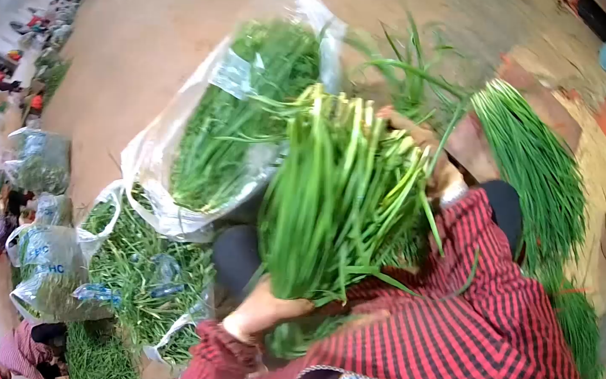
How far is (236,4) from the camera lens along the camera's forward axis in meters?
1.503

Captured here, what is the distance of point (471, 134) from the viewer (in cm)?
51.1

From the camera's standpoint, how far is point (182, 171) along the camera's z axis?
0.598m

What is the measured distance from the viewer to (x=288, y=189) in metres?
0.301

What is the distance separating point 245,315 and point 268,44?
0.559 metres

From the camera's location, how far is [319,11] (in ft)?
1.388

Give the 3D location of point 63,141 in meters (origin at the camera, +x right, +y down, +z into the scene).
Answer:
(-2.178, -0.489, 1.606)

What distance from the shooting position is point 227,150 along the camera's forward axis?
0.565 metres

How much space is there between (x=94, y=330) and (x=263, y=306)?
5.190 feet

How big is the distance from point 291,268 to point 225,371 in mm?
176

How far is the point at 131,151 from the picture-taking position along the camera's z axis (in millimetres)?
512

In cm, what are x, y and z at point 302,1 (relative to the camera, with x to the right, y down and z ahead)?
(0.8, -37.1, 41.8)

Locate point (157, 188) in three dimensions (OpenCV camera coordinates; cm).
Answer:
(-37.0, -0.6, 59.4)

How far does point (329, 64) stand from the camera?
46.3cm

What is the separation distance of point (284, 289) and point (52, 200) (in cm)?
198.9

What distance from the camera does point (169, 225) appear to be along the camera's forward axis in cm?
57.8
